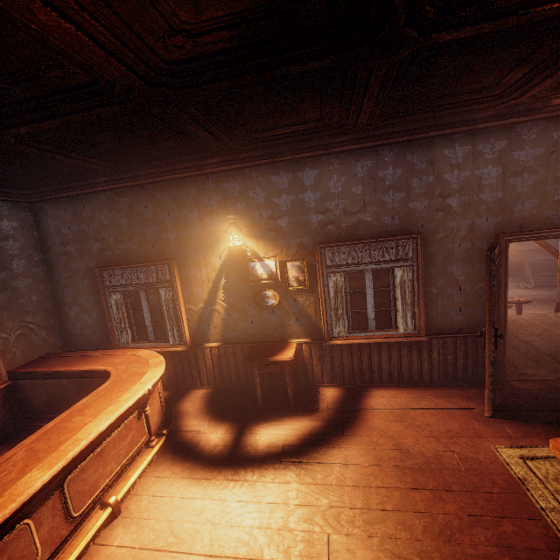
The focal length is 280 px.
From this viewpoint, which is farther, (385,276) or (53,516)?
(385,276)

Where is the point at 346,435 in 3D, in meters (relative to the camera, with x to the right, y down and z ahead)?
(0.86, 2.03, 3.66)

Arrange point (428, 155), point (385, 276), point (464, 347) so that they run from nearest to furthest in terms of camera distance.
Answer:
point (428, 155) → point (464, 347) → point (385, 276)

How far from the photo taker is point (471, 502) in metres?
2.63

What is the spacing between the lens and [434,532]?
7.95 ft

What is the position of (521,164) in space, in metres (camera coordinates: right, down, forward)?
(3.30, -1.58, 3.82)

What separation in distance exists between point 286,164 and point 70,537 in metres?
4.91

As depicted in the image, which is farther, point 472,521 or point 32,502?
point 472,521

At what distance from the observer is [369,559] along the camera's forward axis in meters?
2.28

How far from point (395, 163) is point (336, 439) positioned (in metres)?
3.90

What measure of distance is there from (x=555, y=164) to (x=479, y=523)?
4357mm

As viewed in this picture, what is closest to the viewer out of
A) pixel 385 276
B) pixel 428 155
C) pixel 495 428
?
pixel 495 428

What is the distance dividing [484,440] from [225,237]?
446 centimetres

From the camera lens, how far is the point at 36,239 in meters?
5.23

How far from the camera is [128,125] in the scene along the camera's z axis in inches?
113

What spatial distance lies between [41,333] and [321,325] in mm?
5136

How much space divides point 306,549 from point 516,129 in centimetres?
541

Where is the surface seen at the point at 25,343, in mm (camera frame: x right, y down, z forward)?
(-4450, 1111, 4902)

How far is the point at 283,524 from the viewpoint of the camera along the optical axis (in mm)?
2635

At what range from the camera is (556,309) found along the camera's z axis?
735 cm

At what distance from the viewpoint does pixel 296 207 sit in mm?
4406

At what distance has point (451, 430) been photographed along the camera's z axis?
3.53 metres

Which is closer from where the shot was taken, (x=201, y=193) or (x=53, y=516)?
(x=53, y=516)
